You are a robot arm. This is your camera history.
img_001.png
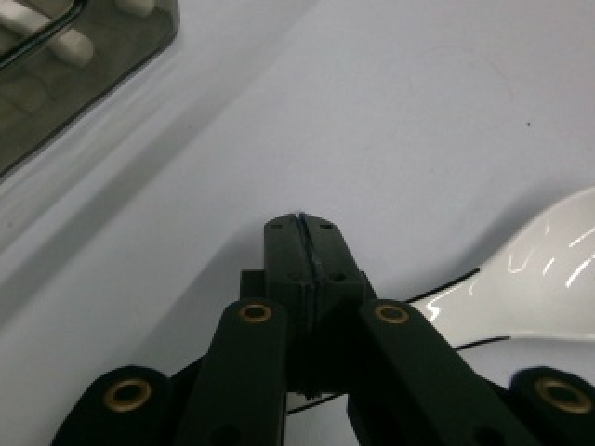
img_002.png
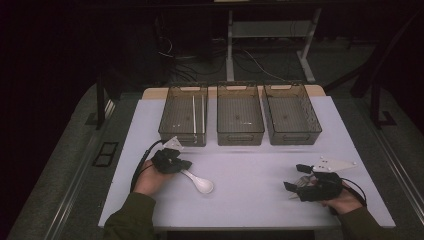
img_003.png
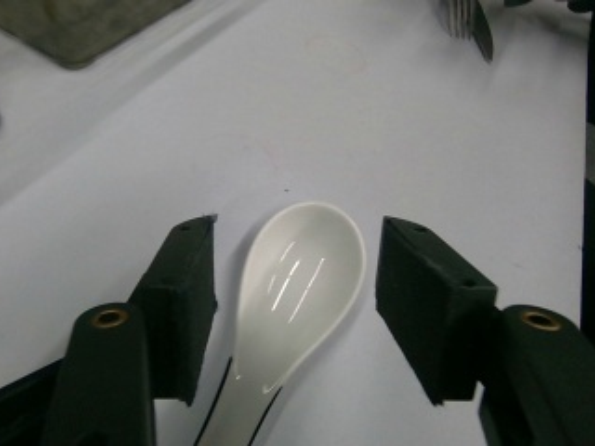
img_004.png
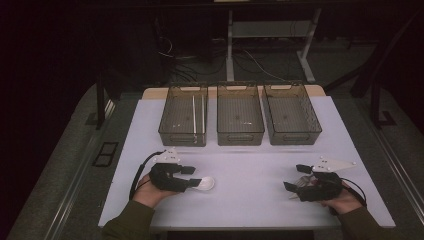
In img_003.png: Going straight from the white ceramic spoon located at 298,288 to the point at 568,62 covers 322 millimeters.
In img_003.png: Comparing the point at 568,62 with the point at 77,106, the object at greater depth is the point at 568,62.
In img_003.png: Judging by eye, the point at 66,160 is 165 millimeters from the camera.
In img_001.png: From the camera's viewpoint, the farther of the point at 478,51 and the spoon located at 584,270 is the point at 478,51.
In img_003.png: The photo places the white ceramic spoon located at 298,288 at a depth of 161 millimeters.
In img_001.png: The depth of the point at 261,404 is 51 millimeters.
